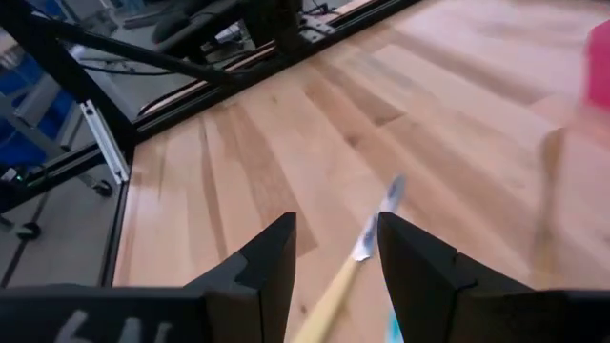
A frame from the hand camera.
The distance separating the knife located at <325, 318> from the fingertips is 6.6 in.
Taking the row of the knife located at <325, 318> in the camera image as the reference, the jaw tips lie above it.
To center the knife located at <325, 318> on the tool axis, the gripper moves 0.1 in to the right and 5.5 in down.
